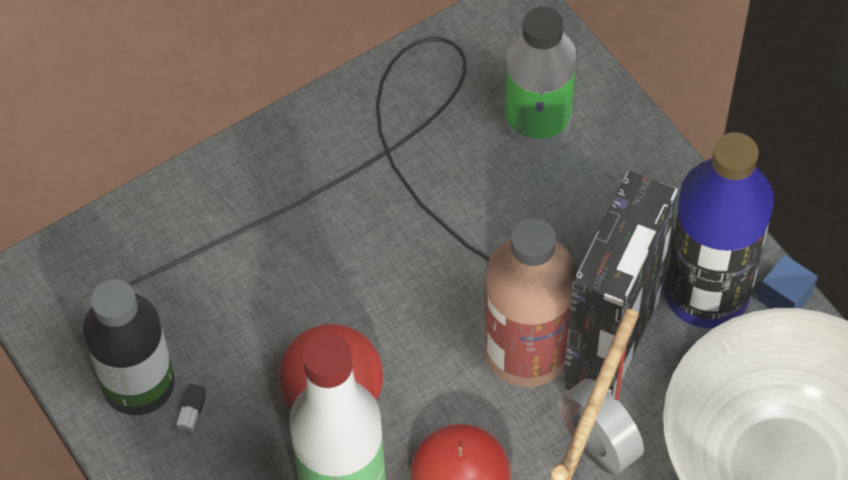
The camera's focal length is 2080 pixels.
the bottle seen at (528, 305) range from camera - 1.4 metres
